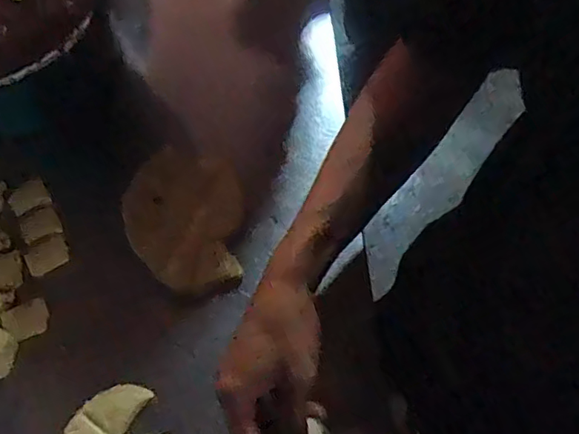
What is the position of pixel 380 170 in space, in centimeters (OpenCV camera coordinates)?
(7.0, -3.6, 42.3)

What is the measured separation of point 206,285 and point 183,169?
0.125 metres

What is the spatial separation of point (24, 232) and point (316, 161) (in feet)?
0.999

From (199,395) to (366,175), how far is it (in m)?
0.245

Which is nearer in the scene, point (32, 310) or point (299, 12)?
point (32, 310)

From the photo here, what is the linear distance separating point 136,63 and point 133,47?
1.8cm

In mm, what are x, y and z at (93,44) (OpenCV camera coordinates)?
(-223, -196, 612)

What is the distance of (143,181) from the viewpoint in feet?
1.795

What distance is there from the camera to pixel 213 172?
569mm

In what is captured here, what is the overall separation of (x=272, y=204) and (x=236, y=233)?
5.1 centimetres

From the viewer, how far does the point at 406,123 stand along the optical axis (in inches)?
17.08

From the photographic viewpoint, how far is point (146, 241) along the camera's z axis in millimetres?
529

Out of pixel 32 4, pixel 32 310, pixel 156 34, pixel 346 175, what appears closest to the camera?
pixel 346 175

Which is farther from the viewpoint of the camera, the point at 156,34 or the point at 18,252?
the point at 156,34

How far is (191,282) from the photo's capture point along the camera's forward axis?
0.520 metres

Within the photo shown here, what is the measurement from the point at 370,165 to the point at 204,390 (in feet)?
0.809

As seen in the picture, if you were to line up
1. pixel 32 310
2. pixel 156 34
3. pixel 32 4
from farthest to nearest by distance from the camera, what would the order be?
pixel 156 34
pixel 32 4
pixel 32 310

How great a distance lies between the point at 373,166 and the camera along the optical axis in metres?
0.418

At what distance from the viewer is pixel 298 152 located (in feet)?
1.930

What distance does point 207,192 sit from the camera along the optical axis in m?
0.558

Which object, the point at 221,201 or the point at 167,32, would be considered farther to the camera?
the point at 167,32

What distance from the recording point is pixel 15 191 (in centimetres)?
54.8

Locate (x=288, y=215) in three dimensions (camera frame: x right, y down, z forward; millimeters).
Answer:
(-1, -1, 559)
